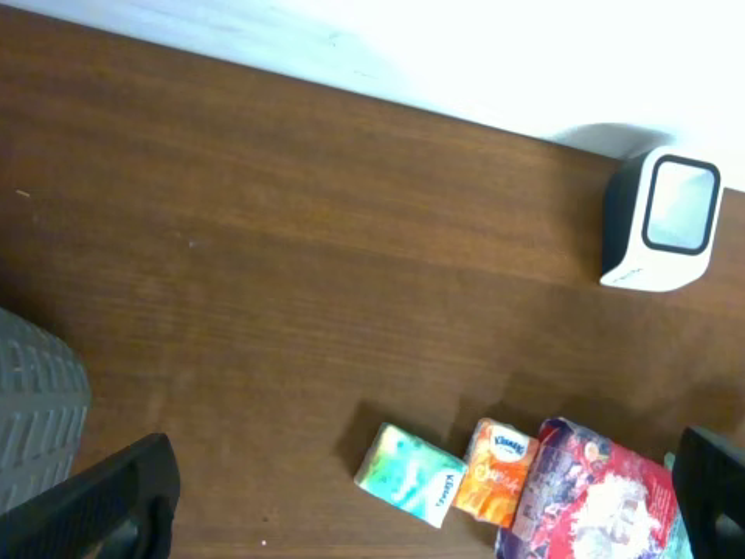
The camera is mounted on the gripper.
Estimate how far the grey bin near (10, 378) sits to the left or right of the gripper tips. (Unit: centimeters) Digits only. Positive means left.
+18.8
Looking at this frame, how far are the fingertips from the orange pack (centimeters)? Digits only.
34.9
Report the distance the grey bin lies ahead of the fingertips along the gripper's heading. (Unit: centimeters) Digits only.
11.0
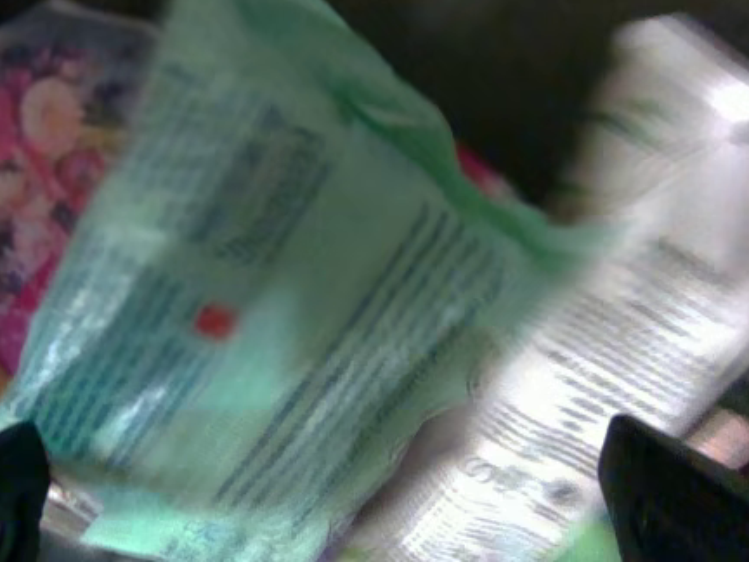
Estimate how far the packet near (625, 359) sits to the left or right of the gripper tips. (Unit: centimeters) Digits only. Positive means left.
-7.4
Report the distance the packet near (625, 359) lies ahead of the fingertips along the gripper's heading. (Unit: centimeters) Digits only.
4.1
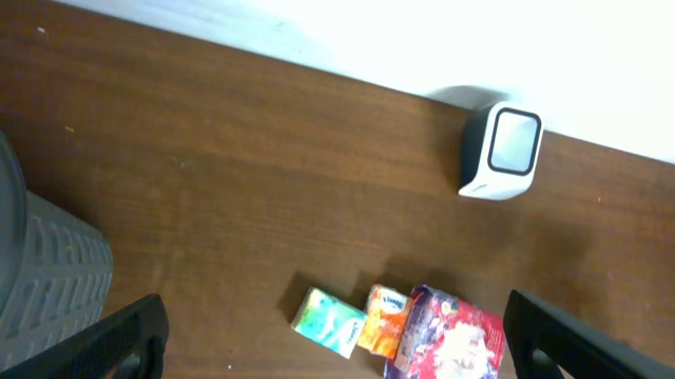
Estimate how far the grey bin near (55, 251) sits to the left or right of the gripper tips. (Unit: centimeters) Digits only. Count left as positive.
+18.0
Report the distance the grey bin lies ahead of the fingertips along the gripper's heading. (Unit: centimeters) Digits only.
10.6
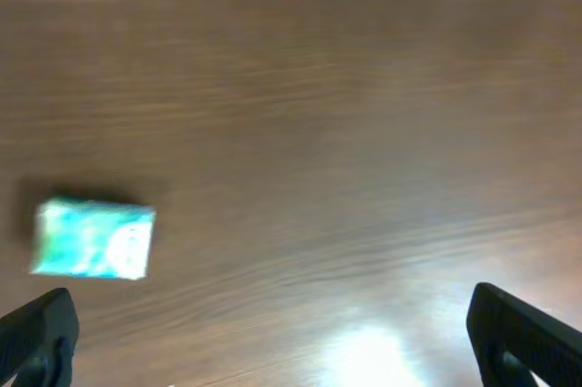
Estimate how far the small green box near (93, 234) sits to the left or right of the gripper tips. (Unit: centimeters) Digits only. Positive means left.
+13.1
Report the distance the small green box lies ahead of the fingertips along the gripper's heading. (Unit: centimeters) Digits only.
16.4
